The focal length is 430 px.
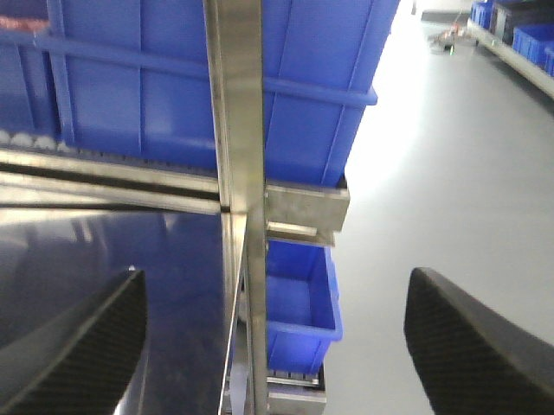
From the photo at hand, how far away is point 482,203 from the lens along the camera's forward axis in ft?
6.668

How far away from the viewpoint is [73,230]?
0.571 metres

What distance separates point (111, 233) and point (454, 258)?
1498mm

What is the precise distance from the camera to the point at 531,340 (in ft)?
0.270

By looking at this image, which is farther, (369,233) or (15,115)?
(369,233)

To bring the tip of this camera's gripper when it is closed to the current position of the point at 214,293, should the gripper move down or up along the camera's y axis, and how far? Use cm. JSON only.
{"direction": "down", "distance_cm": 8.4}

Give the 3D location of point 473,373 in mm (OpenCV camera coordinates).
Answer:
(40, 36, 86)

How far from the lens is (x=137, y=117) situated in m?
0.640

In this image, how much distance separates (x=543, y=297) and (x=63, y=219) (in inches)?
63.69

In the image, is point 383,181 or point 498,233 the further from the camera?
point 383,181

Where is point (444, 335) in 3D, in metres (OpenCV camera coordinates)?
(0.039, 0.033, 0.098)

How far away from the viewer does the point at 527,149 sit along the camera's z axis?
248.6cm

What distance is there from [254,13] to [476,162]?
2197 mm

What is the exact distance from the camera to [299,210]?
67.7 centimetres

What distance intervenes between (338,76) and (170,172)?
11.12 inches

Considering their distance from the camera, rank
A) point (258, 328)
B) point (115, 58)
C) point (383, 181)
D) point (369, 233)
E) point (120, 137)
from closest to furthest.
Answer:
point (115, 58) < point (120, 137) < point (258, 328) < point (369, 233) < point (383, 181)

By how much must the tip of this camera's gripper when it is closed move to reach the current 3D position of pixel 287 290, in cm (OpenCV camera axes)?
(3.6, 25.2, 111.7)

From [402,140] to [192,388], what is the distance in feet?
7.799

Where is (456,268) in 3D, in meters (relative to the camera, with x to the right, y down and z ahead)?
(0.706, 0.295, 1.672)

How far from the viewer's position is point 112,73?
60.4 cm

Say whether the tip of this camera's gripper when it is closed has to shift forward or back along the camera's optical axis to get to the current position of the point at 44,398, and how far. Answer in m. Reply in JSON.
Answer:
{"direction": "back", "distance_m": 0.051}

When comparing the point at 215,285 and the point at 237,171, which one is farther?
the point at 237,171

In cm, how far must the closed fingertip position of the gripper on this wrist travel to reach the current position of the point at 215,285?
38.6

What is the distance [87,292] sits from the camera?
48.0 cm

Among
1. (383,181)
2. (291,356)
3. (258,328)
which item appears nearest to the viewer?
(258,328)

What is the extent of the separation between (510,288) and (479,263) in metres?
0.148

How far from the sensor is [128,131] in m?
0.655
